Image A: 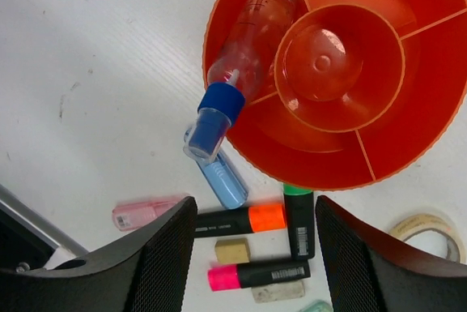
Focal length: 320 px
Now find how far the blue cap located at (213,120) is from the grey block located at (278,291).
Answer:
Approximately 23.4 centimetres.
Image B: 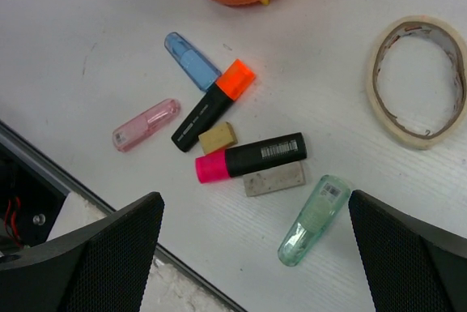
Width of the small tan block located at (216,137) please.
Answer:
Approximately 2.2 centimetres.
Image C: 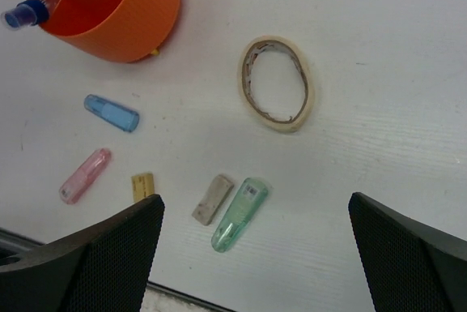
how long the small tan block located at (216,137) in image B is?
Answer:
Approximately 3.5 centimetres.
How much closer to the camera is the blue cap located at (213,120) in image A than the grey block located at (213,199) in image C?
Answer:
17.8 centimetres.
